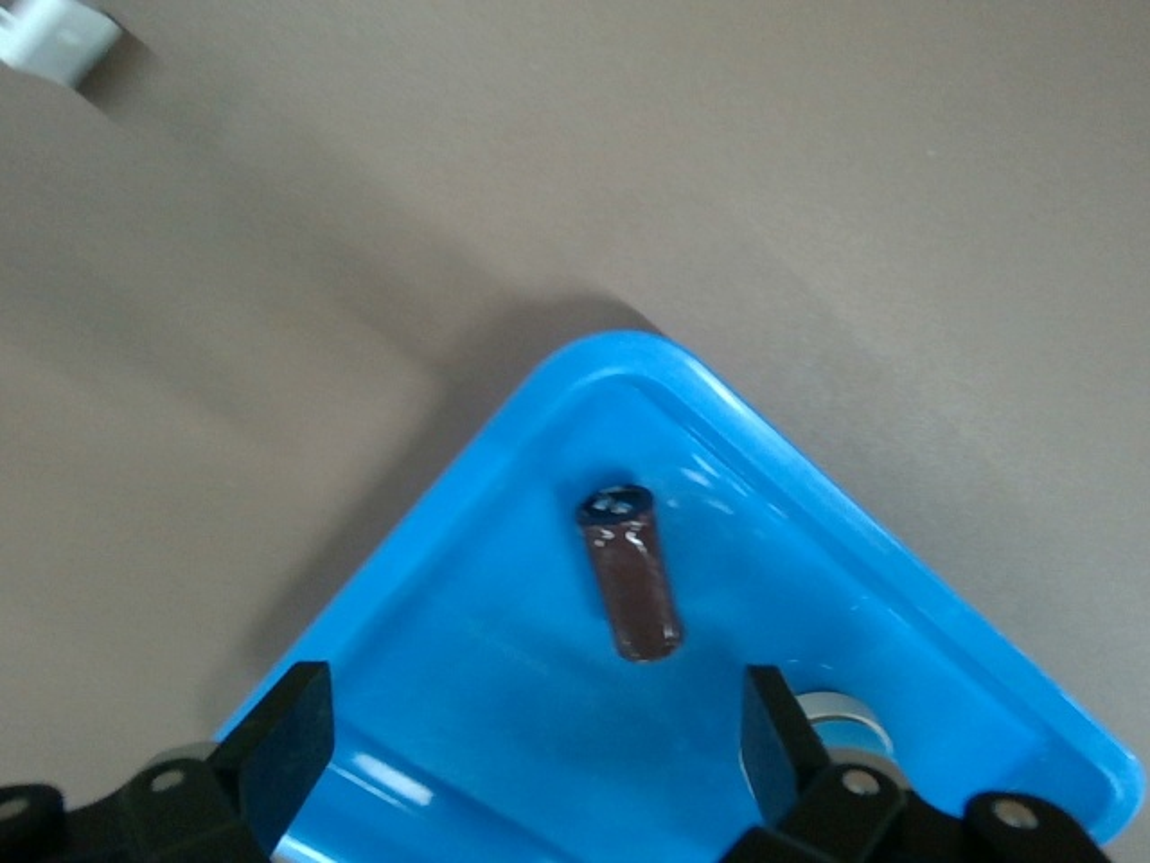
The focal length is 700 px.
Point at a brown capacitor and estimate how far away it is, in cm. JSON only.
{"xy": [617, 516], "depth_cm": 24.4}
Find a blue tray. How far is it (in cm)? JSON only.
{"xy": [500, 738], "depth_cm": 30.5}
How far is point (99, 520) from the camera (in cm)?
26.2
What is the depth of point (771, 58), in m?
0.22
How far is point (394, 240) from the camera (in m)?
0.23
